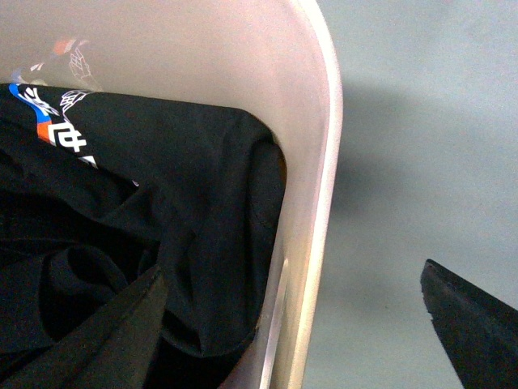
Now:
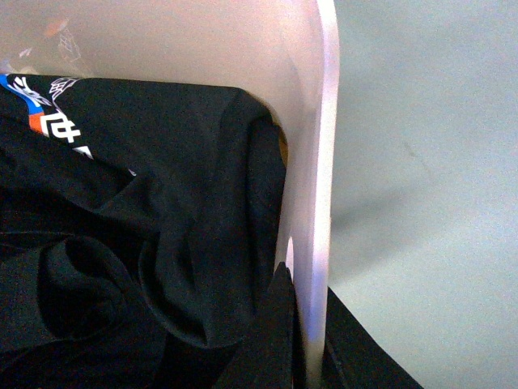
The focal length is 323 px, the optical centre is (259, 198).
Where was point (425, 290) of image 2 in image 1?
hidden
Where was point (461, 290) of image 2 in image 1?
hidden
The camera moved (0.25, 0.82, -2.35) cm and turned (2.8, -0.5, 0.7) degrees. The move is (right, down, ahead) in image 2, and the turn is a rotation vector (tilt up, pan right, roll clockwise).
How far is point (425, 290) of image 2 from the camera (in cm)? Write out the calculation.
Same point in image 1: hidden, so can't triangulate
Depth ~ 33.3 cm
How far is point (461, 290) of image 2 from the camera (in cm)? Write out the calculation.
Same point in image 1: hidden, so can't triangulate
Depth ~ 33.1 cm
